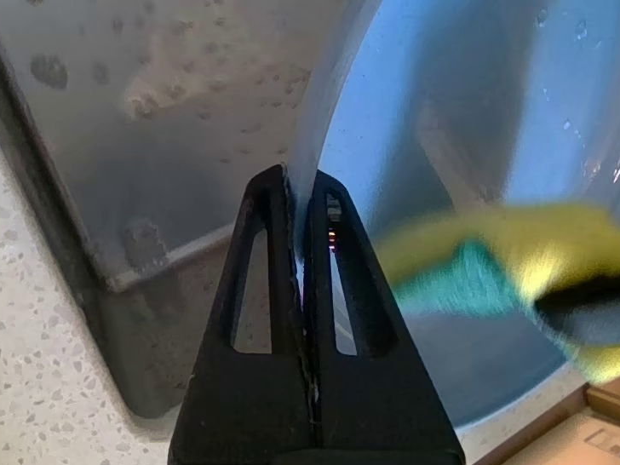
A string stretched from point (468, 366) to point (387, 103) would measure 11.0 cm.
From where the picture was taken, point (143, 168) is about 43.8 cm away.
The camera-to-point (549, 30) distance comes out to 19.0 cm.
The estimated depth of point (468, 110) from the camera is 18.2 cm.
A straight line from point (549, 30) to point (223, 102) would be 31.7 cm long.
